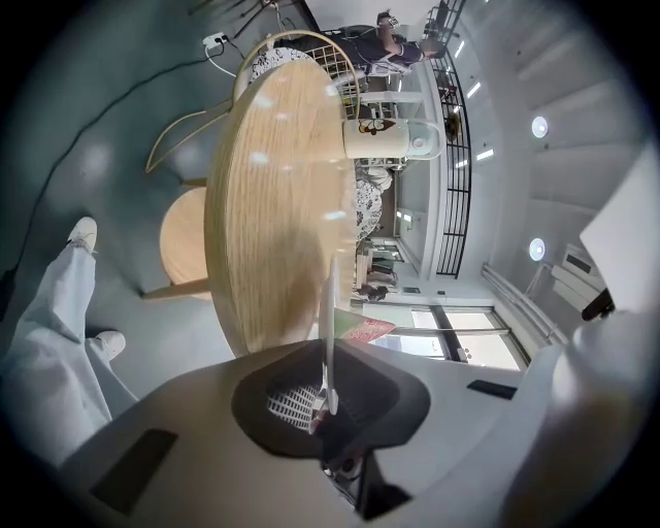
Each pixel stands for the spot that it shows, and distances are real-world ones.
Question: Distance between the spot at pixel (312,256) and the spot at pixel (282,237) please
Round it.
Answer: Roughly 5 cm.

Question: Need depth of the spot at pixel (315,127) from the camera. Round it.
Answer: I'd say 12 cm.

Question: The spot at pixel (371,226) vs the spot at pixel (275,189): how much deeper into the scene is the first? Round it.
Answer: 82 cm, approximately.

